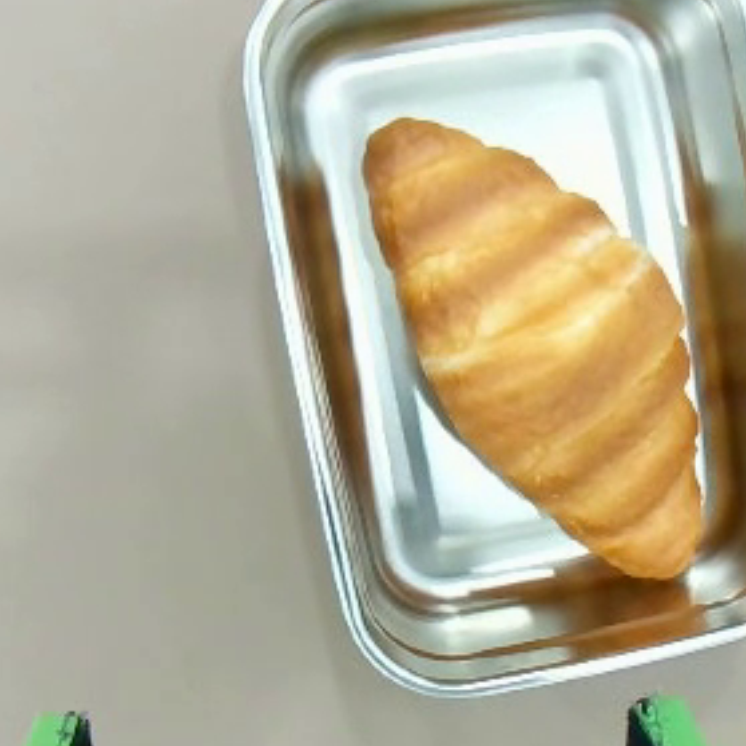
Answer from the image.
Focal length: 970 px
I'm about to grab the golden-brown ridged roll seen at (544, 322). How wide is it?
Around 7.0 centimetres, I'd say.
